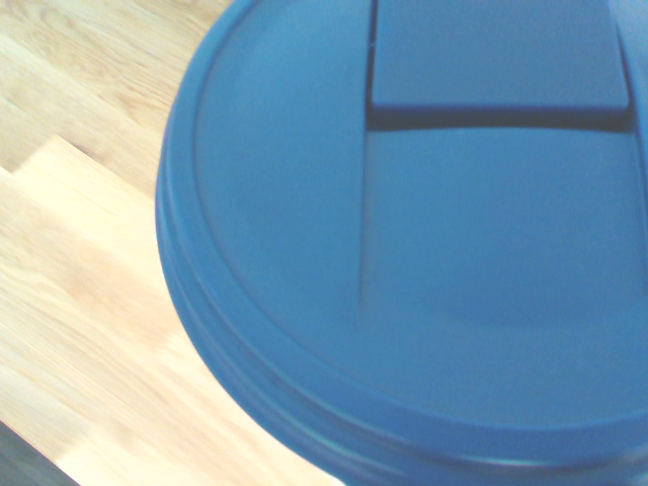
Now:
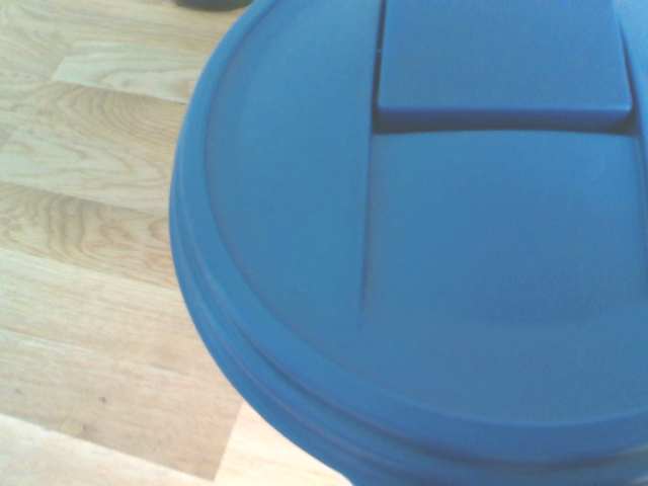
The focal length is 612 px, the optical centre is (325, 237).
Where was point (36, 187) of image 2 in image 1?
out of view
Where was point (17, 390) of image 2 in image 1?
out of view
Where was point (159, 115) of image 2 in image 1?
out of view
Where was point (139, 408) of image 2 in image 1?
out of view
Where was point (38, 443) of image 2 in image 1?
out of view
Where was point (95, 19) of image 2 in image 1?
out of view
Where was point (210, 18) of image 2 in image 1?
out of view
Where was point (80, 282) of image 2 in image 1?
out of view
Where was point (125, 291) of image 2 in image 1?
[5, 45]
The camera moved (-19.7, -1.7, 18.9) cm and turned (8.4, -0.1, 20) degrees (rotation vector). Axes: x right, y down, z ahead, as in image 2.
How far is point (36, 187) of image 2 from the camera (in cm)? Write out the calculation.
In image 1: out of view, so can't triangulate
Depth by eye ~ 45.6 cm
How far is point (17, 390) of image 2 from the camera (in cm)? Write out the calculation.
In image 1: out of view, so can't triangulate
Depth by eye ~ 37.6 cm
